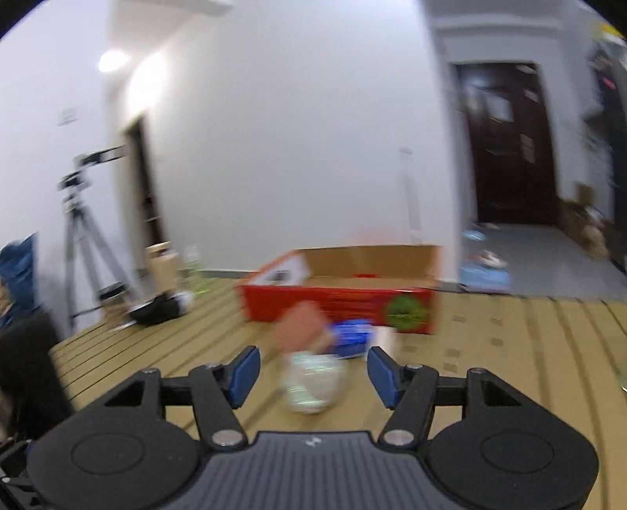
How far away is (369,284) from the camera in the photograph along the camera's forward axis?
573mm

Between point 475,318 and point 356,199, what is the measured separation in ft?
4.487

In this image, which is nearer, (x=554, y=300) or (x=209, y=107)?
(x=554, y=300)

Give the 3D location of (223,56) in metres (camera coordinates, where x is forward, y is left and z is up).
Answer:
(1.876, 0.709, 1.611)

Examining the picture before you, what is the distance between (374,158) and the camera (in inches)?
60.79

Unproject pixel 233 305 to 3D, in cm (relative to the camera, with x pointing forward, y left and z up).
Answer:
(59.8, 16.9, -10.5)

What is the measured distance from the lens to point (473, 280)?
1450 millimetres

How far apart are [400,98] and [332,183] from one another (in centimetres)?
65.4

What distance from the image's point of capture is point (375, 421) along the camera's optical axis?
9.34 inches

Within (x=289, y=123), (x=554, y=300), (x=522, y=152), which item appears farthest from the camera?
(x=522, y=152)

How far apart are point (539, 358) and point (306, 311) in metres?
0.310

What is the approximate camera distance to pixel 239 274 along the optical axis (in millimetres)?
2505

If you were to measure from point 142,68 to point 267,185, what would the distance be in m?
2.521

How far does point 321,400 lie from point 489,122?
373.7 cm

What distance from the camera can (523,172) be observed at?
2.735m

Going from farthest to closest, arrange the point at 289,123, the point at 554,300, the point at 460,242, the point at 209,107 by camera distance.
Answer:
the point at 209,107, the point at 289,123, the point at 460,242, the point at 554,300

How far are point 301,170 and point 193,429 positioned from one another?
68.22 inches

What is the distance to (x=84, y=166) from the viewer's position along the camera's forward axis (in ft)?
2.789

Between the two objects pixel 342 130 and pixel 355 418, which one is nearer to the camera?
pixel 355 418

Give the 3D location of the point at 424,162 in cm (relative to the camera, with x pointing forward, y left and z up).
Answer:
(140.5, -57.8, 49.2)

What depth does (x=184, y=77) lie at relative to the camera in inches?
85.78

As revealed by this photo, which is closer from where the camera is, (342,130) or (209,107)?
(342,130)

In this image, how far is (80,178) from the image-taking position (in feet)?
2.751
